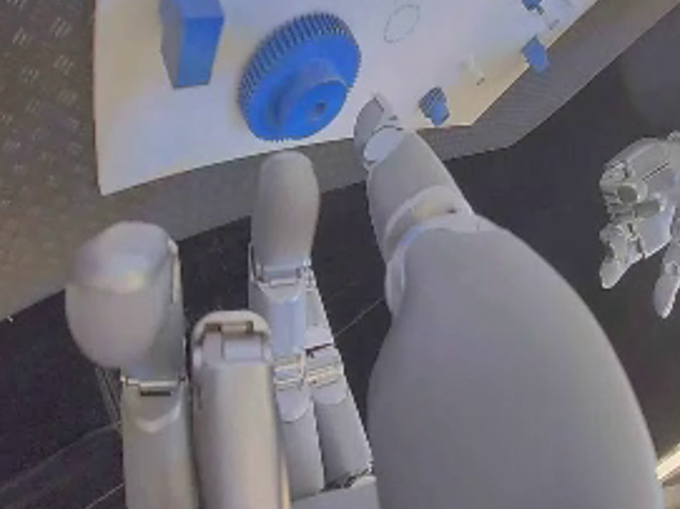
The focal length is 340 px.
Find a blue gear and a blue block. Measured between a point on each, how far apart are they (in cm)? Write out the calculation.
Blue gear: pixel (304, 71), depth ≈ 12.9 cm
Blue block: pixel (191, 16), depth ≈ 6.9 cm
Difference across the image ≈ 2.3 cm
Depth difference = 12.9 - 6.9 = 6.0 cm
Straight-line distance = sqrt(difference across the image^2 + depth difference^2) = sqrt(2.3^2 + 6.0^2) = 6.4 cm
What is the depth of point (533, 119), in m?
0.603
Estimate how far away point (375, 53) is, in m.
0.175
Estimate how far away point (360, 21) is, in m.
0.145
